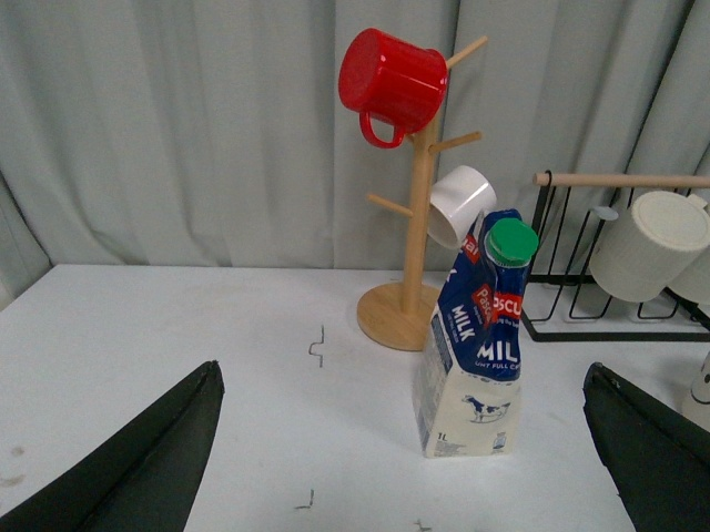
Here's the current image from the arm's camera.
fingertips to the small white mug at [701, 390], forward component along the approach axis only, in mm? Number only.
208

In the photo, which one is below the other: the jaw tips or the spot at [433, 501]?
The spot at [433, 501]

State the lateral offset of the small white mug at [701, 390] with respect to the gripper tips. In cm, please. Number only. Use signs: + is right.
+30.1

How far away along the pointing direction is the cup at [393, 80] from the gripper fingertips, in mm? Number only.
302

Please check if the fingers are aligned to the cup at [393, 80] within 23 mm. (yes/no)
No

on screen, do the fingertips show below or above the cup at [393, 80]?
Below

